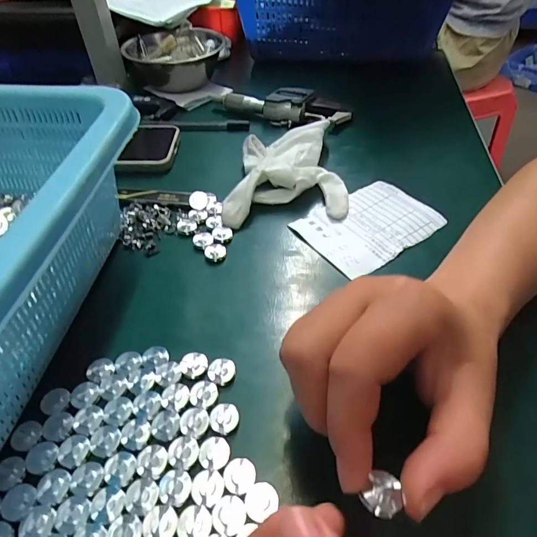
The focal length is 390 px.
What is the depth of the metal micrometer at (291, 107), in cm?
43.2
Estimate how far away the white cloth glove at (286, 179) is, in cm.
34.7
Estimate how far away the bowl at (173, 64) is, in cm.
50.7
